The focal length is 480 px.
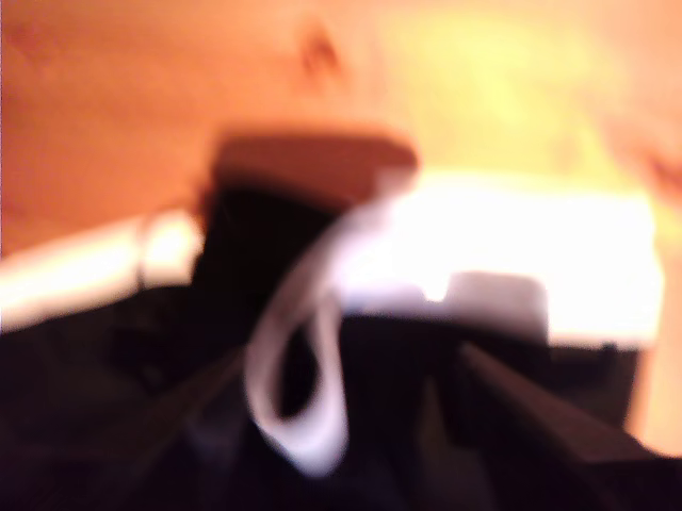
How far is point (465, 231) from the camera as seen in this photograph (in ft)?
0.716

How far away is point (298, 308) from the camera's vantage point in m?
0.228

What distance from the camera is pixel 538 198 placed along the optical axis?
21.4cm

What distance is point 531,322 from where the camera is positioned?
21.5 centimetres

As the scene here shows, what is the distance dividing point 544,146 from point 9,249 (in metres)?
0.263

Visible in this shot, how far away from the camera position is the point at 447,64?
22.1 cm

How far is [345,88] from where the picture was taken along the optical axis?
0.742 feet

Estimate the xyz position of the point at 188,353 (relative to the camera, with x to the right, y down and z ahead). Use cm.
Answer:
(-7.5, 4.6, 22.8)

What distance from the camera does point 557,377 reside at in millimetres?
213

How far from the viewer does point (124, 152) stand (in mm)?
239

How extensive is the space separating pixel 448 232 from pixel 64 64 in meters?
0.208

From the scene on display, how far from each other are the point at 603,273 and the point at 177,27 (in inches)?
9.00

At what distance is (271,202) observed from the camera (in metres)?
0.229

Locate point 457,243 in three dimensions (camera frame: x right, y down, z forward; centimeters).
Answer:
(5.0, -0.6, 21.9)

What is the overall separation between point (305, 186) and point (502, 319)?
10.8 cm

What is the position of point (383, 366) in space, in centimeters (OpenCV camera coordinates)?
(1.6, 5.0, 21.6)

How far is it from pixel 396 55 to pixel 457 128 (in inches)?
1.73

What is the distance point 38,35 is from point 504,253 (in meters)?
0.254
